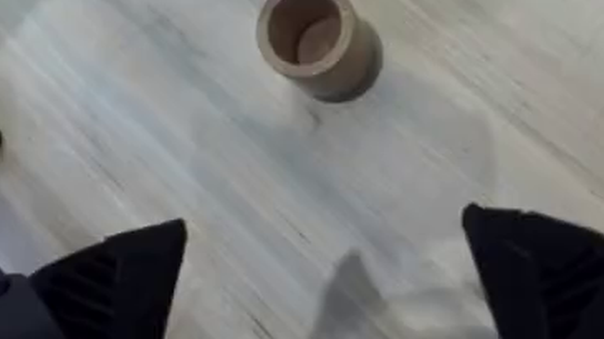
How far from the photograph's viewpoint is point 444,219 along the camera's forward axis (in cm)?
36.2

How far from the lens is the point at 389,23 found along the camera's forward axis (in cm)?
38.4

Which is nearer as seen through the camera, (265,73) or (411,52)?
(411,52)

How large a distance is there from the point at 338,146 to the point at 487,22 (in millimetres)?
119

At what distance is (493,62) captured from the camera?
36.3 cm

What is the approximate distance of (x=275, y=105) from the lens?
0.402 metres

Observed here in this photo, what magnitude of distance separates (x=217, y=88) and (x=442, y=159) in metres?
0.160

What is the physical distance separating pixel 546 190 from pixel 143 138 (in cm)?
26.9

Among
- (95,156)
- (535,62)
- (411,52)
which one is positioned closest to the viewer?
(535,62)

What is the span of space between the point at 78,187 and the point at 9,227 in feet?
0.214

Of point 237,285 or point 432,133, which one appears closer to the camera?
point 432,133

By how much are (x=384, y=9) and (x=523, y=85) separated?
0.100 metres

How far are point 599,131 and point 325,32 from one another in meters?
0.174

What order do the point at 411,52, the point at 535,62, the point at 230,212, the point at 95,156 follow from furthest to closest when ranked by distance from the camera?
the point at 95,156 → the point at 230,212 → the point at 411,52 → the point at 535,62

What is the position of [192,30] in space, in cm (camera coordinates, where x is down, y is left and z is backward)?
(-9.8, 7.6, -42.7)

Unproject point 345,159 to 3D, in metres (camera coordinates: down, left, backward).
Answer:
(-0.006, -0.028, -0.384)

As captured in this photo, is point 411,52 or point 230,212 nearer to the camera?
point 411,52

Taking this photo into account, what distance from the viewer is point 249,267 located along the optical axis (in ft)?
1.299

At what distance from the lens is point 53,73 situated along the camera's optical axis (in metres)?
0.457

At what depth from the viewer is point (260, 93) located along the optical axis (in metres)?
0.406

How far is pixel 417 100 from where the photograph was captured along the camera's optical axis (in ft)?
1.227

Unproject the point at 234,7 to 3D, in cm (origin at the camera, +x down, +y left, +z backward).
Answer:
(-11.2, 4.7, -41.9)

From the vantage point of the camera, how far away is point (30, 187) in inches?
17.81
